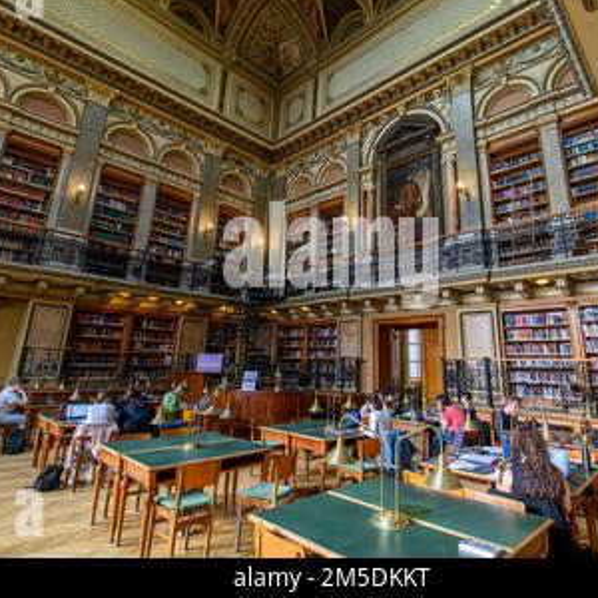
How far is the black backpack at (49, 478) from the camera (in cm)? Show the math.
Opposite edges: (32, 482), (62, 482)
Real size ≈ 32.1 cm
Size in the image = 62 - 32 = 30 px
Focal length ≈ 370 px
Distance = focal length × real size / size in the image = 370 × 32.1 / 30 = 395.9 cm
